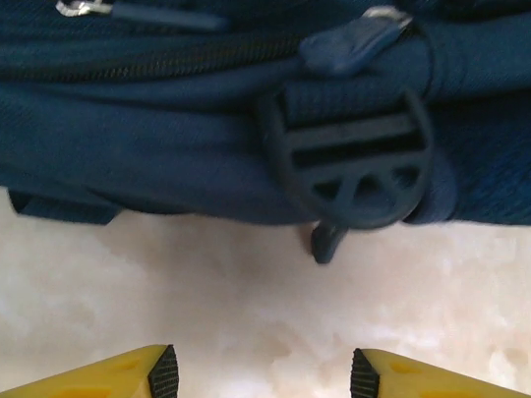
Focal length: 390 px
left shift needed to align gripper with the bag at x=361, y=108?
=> no
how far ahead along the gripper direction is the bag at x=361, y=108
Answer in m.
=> Estimated 0.013 m.
